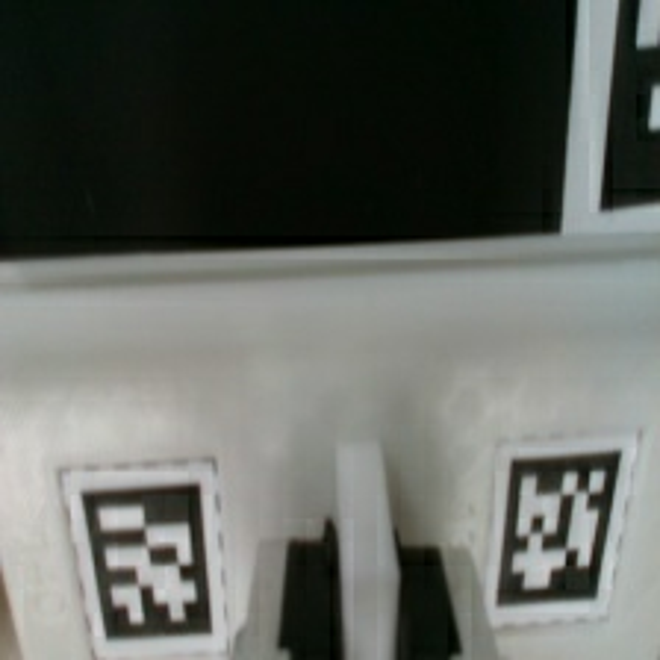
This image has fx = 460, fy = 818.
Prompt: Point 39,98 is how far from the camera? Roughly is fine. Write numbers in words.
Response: Four inches

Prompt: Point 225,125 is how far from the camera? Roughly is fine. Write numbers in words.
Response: Five inches

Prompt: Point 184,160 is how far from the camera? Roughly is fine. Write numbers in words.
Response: Five inches

